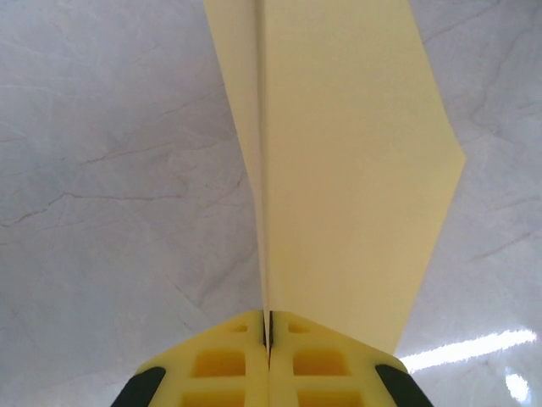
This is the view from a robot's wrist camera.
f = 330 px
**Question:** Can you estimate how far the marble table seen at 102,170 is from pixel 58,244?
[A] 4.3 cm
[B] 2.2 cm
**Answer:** [A]

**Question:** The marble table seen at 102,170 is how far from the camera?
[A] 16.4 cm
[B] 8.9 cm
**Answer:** [A]

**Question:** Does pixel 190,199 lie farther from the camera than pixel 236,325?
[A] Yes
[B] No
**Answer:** [A]

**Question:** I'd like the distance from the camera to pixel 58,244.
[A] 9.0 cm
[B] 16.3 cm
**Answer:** [B]

